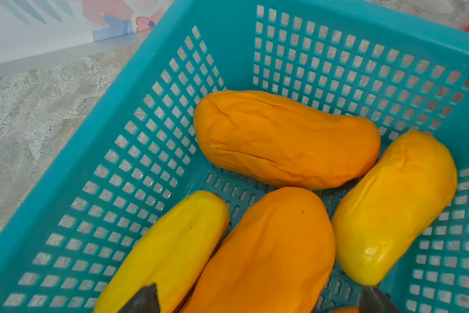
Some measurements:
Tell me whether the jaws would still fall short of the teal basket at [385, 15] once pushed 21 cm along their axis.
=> Nope.
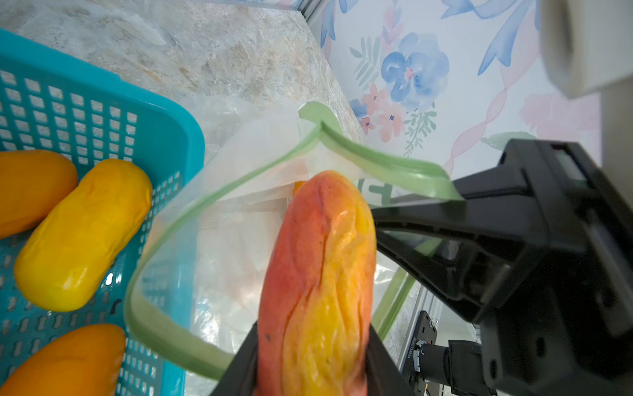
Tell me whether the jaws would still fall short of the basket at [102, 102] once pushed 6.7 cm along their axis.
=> Yep.
